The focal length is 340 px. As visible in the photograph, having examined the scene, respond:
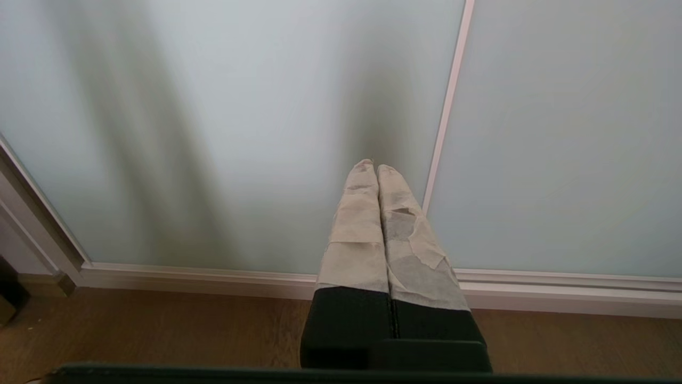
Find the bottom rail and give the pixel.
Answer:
(213, 278)

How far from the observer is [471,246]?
0.712 m

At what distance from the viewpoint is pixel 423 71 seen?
0.490 metres

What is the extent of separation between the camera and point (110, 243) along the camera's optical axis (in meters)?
0.794

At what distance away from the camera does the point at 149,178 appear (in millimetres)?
653

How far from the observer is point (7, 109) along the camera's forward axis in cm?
57.1

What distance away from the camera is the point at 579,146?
0.547 metres

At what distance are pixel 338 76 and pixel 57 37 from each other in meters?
0.410

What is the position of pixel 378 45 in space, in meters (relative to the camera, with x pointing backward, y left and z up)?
(-0.471, -0.049, 0.199)

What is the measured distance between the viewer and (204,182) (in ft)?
2.136

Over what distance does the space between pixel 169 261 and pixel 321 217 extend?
0.419 m

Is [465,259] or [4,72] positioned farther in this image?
[465,259]

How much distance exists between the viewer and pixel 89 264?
0.858m

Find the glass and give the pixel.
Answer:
[240,134]

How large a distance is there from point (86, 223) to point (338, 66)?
0.671 metres

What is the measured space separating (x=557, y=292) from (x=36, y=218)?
116.2cm

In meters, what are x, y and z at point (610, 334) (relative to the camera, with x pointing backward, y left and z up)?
(-0.787, -0.628, -0.338)

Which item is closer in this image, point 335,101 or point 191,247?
point 335,101
